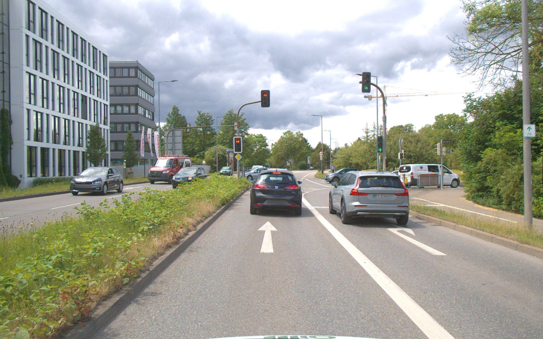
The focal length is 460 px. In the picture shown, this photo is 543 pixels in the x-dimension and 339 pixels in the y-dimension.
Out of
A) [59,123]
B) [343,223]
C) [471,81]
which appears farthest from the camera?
[59,123]

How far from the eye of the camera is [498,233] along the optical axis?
10.1 meters

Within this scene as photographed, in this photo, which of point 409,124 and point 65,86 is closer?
point 65,86

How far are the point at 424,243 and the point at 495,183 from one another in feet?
44.7

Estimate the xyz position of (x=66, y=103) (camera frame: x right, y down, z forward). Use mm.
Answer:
(-24773, -7181, 54083)

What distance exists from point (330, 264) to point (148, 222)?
3422 mm

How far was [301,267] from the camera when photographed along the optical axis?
7.31 m

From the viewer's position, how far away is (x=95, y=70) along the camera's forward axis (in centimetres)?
6358

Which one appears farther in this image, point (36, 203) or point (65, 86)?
point (65, 86)

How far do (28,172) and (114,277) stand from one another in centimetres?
4573

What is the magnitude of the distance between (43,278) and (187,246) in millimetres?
4130

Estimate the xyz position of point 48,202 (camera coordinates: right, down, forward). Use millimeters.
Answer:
(-9845, 1495, 19741)

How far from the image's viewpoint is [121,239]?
6418 mm

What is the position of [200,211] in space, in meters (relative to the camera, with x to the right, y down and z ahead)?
(-2.09, 1.17, 12.54)

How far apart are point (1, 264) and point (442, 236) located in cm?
911

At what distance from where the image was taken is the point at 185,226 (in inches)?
340

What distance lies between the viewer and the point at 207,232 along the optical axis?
10.9 meters

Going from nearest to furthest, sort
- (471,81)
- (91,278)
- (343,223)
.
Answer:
1. (91,278)
2. (343,223)
3. (471,81)

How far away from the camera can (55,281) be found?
4.70 m

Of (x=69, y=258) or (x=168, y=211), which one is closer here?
(x=69, y=258)

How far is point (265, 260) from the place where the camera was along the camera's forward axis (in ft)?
25.4

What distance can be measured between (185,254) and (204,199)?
24.9 ft

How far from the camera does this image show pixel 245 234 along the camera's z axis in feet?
35.7
